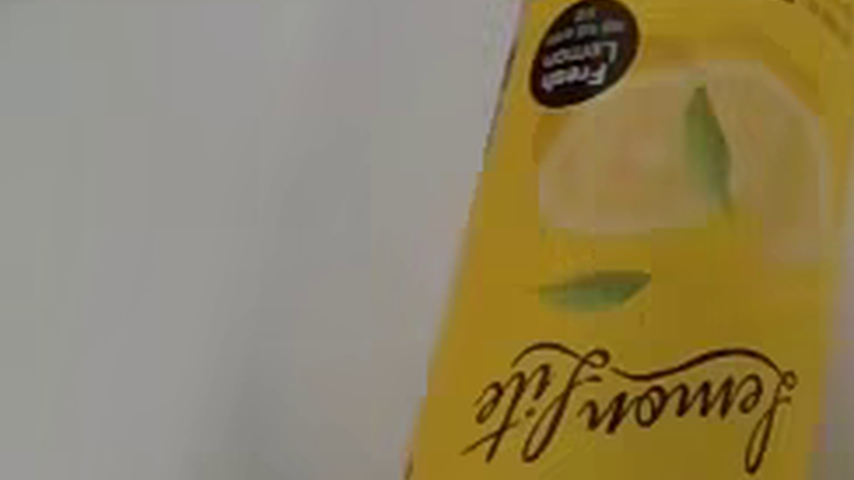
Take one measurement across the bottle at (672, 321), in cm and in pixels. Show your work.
Real size ~ 6.0 cm
Opposite edges: (451, 283), (827, 349)
Apparent size = sqrt((827 - 451)**2 + (349 - 283)**2) = 382 px
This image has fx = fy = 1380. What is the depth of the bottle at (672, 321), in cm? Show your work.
Distance from the camera = focal length * real size / apparent size = 1380 * 6.0 / 382 = 21.7 cm
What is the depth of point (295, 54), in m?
0.322
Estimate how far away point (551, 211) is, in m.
0.215
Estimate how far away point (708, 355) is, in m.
0.201
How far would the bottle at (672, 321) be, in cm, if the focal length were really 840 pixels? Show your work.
Distance from the camera = focal length * real size / apparent size = 840 * 6.0 / 382 = 13.2 cm
